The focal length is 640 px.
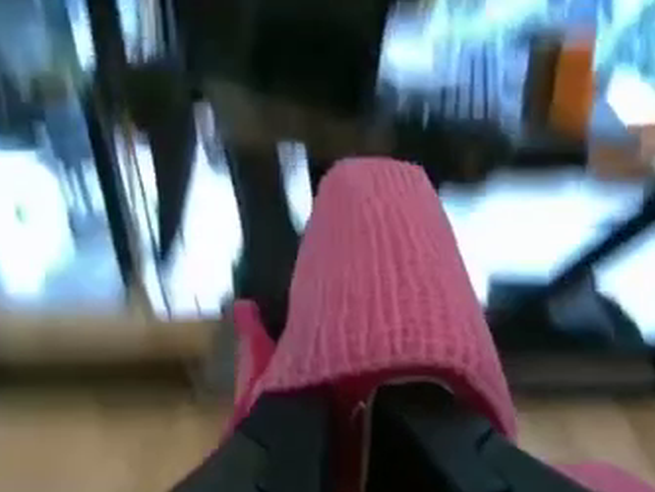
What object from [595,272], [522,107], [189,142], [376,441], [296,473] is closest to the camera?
[296,473]

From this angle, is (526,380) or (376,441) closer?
(376,441)

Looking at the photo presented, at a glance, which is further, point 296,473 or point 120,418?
point 120,418

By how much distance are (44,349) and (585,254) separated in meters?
0.568

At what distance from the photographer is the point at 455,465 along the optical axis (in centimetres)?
6.7

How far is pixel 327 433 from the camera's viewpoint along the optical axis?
0.248 ft

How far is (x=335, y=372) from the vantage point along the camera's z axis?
9.5 cm

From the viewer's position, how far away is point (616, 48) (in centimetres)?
307.4

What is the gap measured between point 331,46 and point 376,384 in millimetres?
204

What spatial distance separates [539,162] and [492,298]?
23.0 centimetres

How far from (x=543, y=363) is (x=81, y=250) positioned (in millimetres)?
2552

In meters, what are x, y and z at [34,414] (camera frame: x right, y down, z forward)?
(-0.301, 0.173, 0.620)

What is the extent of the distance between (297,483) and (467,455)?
0.019 m

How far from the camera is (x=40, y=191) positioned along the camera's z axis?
3.014 m

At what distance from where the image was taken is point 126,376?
2.135ft

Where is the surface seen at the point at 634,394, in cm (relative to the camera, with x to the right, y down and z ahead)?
(27.7, 13.6, 59.5)

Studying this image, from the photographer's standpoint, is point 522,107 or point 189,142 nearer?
point 189,142

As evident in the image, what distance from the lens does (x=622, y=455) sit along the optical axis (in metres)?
0.536

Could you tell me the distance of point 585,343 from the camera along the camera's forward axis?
2.096 feet

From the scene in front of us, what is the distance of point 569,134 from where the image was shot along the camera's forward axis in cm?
86.5

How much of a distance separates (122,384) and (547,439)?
1.356ft

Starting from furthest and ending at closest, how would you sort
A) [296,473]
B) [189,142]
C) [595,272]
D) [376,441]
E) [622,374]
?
[622,374]
[595,272]
[189,142]
[376,441]
[296,473]

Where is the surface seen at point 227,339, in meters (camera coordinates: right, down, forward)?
(-0.108, 0.100, 0.667)
